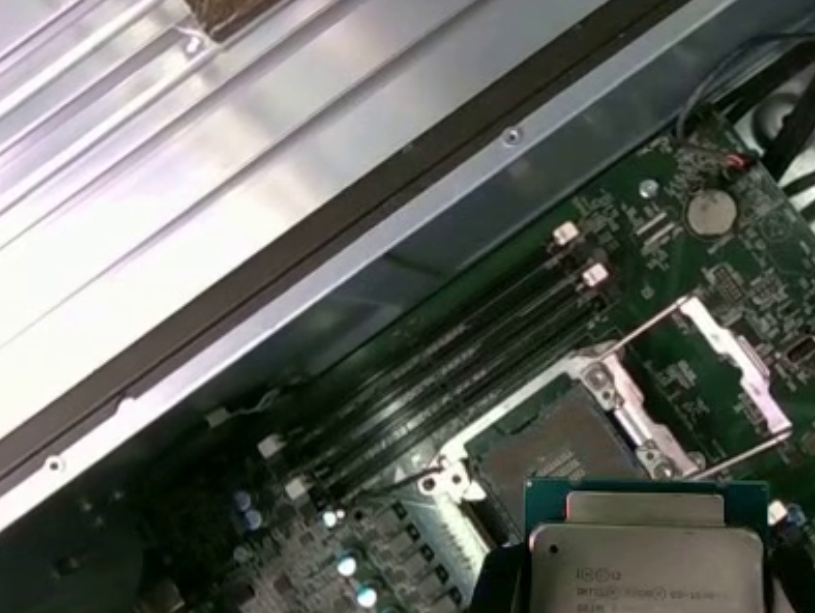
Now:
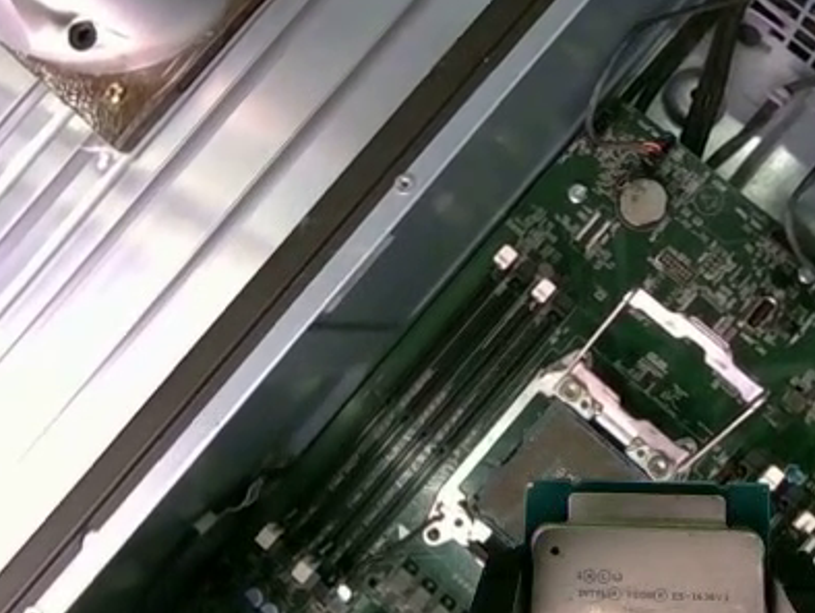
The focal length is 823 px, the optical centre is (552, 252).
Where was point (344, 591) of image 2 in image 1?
[330, 517]
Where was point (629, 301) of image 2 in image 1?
[680, 306]
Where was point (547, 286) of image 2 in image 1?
[599, 272]
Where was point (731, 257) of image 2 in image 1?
[784, 288]
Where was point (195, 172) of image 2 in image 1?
[278, 78]
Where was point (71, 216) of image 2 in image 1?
[149, 90]
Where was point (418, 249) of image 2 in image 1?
[492, 204]
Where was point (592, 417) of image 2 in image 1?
[611, 409]
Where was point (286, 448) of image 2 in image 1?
[306, 366]
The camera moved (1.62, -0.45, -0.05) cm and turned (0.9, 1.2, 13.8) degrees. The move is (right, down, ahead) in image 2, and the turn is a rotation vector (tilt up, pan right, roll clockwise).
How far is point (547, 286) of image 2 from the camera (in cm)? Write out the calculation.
Same point in image 1: (599, 272)
Lens distortion: small
With the camera's turn undone = (599, 272) rotated by (-0.9, -1.2, -13.8) degrees = (587, 275)
Shift in x = 587 - 547 = 40 px
Pixels from centre = 587 - 552 = 35 px
Depth = (focal length × move right - pixels from centre × move ahead) / shift = (823 × 1.62 - 35 × (-0.05)) / 40 = (1333.26 - (-1.75)) / 40 = 1335.01 / 40 = 33.4 cm
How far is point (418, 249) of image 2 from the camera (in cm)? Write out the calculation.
Same point in image 1: (492, 204)
Lens distortion: small
With the camera's turn undone = (492, 204) rotated by (-0.9, -1.2, -13.8) degrees = (467, 235)
Shift in x = 467 - 418 = 49 px
Pixels from centre = 467 - 552 = -85 px
Depth = (focal length × move right - pixels from centre × move ahead) / shift = (823 × 1.62 - (-85) × (-0.05)) / 49 = (1333.26 - 4.25) / 49 = 1329.01 / 49 = 27.1 cm
